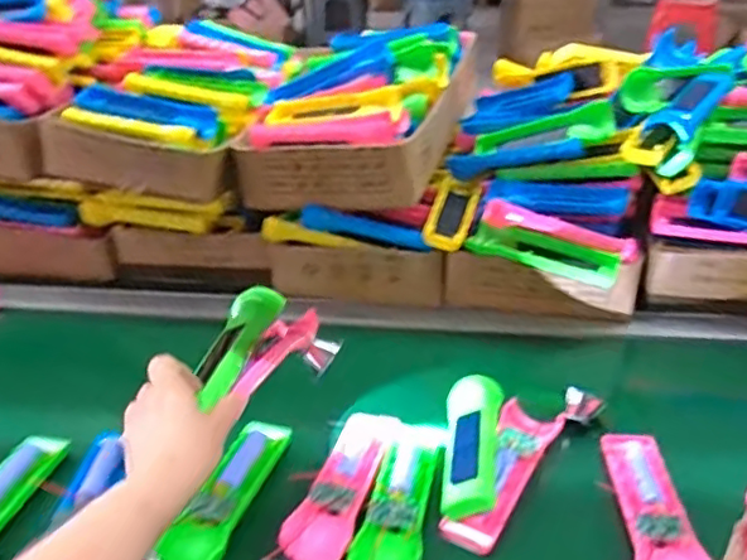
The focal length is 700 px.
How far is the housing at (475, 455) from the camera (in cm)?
60.0
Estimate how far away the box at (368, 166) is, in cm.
88.5
